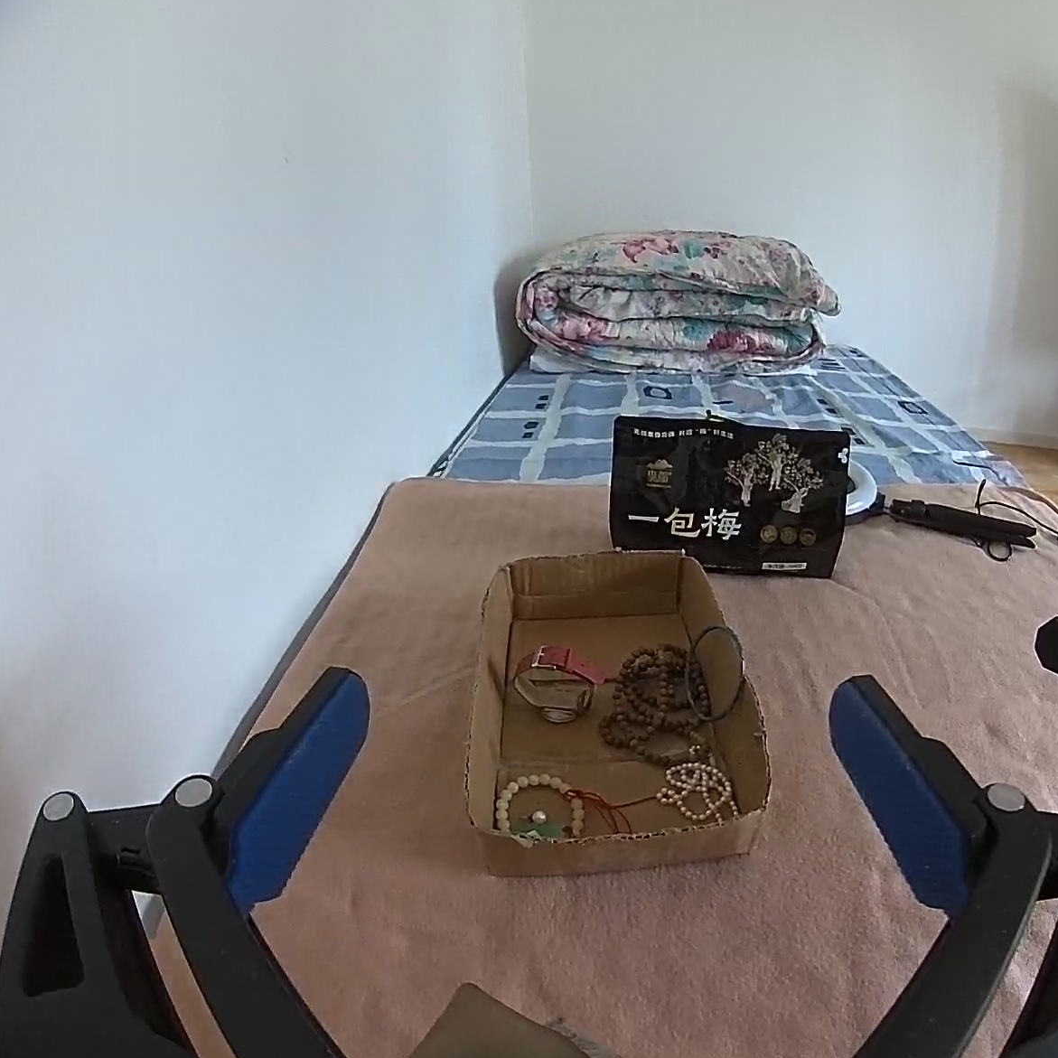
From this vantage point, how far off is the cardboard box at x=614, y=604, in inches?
19.4 in
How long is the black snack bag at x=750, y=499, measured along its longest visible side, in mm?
235 mm
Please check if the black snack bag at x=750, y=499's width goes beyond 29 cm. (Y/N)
N
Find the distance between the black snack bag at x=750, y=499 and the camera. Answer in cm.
53.2 cm
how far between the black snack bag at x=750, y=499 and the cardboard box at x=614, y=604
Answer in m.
0.170 m
